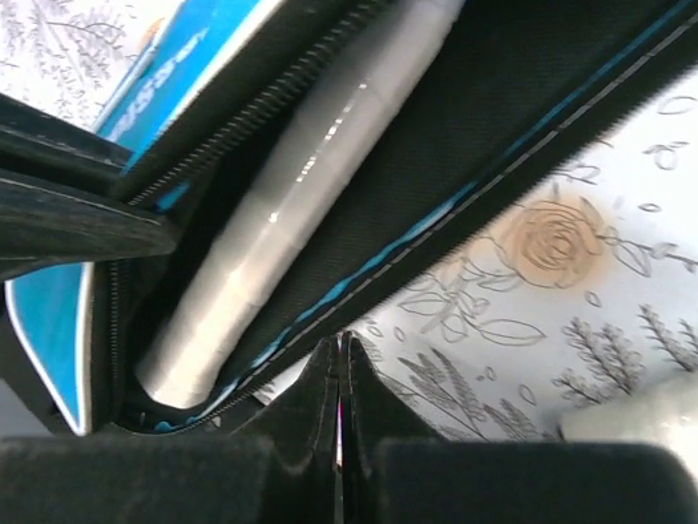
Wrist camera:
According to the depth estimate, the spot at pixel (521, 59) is 15.3 cm from the camera.
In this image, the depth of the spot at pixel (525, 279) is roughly 16.4 cm.
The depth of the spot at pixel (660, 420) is 12.5 cm.
